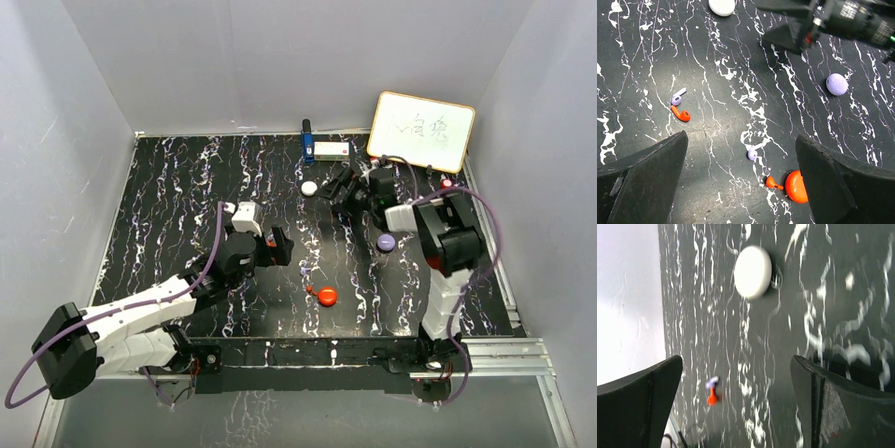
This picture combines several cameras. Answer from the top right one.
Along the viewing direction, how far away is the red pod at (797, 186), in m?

0.285

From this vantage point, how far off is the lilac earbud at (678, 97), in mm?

261

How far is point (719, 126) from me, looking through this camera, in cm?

28.7

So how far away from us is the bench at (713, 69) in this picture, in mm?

309

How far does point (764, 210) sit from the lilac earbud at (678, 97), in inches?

8.4

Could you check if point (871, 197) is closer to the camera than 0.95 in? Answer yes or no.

no

